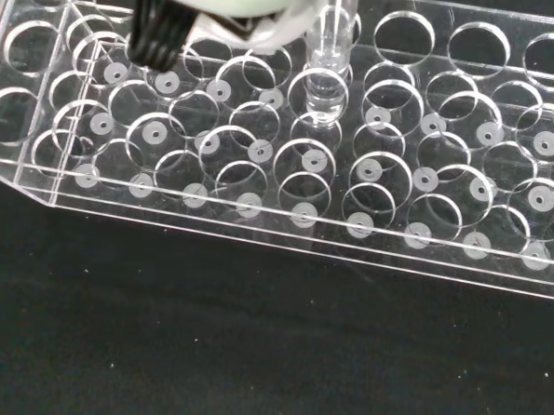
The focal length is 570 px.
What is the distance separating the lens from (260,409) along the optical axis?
22.7 cm

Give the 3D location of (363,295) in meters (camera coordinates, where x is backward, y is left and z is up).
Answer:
(-0.236, -0.036, -0.037)

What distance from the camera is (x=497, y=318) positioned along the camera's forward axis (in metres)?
0.233

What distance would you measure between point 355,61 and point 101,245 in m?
0.131

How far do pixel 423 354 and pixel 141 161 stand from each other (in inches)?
5.68

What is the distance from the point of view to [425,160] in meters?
0.246

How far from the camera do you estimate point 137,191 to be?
0.248m

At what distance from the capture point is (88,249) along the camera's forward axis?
0.804ft

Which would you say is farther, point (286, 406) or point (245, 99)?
point (245, 99)

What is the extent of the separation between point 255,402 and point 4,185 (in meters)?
0.145

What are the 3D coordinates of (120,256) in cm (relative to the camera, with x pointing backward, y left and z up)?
(-24.4, 6.7, -2.1)

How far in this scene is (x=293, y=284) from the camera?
0.783 ft

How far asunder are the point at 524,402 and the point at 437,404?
0.034 meters

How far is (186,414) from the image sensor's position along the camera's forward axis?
22.7 centimetres

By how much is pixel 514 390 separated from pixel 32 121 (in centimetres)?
21.2

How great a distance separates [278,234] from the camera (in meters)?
0.243

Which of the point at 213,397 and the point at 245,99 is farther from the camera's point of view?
the point at 245,99

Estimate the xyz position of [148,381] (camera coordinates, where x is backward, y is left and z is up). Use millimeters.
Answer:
(-231, 52, -70)

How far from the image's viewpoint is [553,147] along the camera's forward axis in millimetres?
246

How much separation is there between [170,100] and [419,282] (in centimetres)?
13.5
